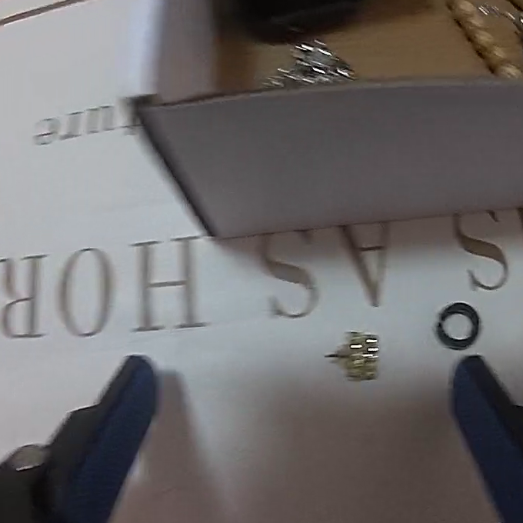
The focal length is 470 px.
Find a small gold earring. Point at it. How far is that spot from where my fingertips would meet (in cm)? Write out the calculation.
Where the fingertips would meet: at (301, 357), depth ≈ 13.1 cm
Small gold earring: at (357, 354), depth ≈ 12.9 cm
Forward = object depth − fingertip depth = 12.9 − 13.1 = -0.2 cm
Right of the fingertips ≈ 1.6 cm
Down from the fingertips ≈ -0.1 cm
Total distance = √(forward² + right² + down²) = √((-0.2)² + 1.6² + (-0.1)²) = 1.6 cm
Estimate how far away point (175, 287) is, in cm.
13.7
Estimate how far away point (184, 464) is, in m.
0.119
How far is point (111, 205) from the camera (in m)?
0.146
